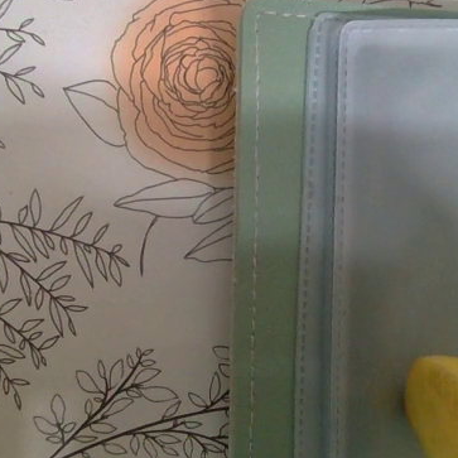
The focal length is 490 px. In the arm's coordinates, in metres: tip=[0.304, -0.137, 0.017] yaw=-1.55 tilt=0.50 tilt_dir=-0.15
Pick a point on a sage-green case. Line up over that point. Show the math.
Sage-green case: pixel (273, 274)
Where the gripper would land: (197, 370)
Error right in the picture ≈ 0.013 m
Error up in the picture ≈ 0.020 m
Picture right, in the arm's axes = (cos(yaw), sin(yaw)) = (cos(-1.55), sin(-1.55)) = (0.021, -1.000)
Picture up, in the arm's axes = (-sin(yaw), cos(yaw)) = (1.000, 0.021)
Move = error right × picture right + error up × picture up = 0.013 × (0.021, -1.000) + 0.020 × (1.000, 0.021) = (0.020, -0.013) m
Goal = tip + move = (0.304, -0.137) + (0.020, -0.013) = (0.324, -0.150) m
Distance to move = √(0.020² + (-0.013)²) = 0.024 m
Lined up to begin with (within 0.02 m)? 0.024 ≥ 0.02, so no
